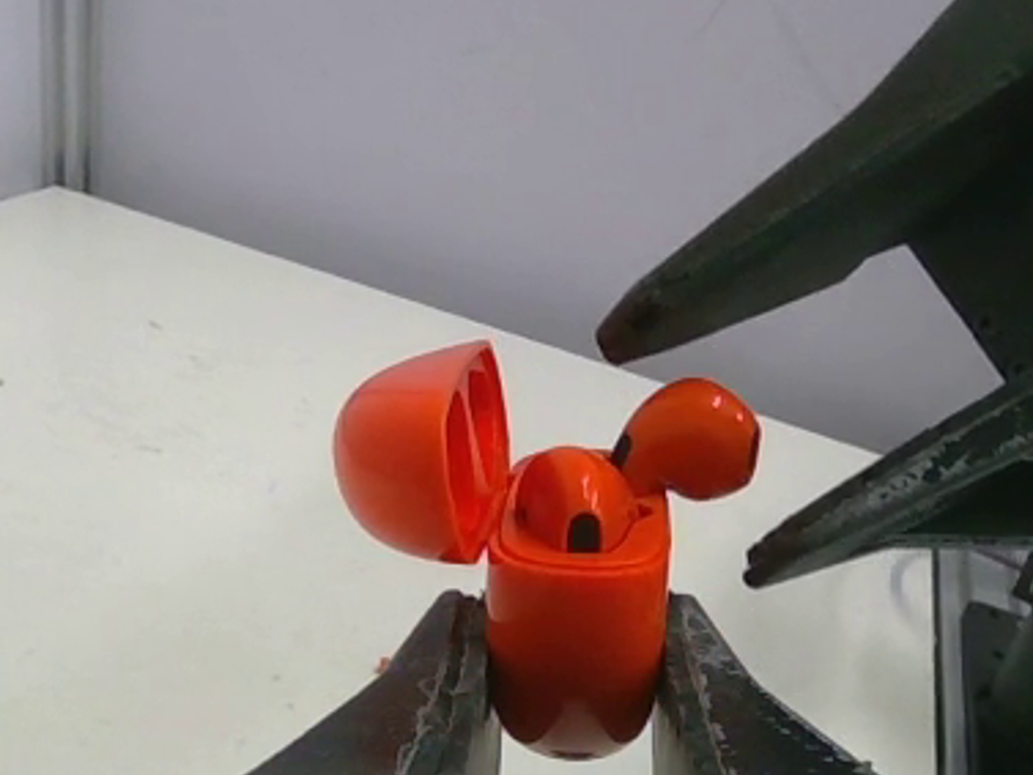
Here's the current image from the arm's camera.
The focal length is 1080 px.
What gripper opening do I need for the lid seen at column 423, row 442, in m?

0.021 meters.

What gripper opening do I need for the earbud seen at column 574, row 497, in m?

0.013 meters.

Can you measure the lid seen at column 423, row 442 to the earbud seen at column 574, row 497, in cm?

1.7 centimeters.

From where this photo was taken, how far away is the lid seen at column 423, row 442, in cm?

11.5 centimeters.

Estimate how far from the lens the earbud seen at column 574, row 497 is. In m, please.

0.117 meters.

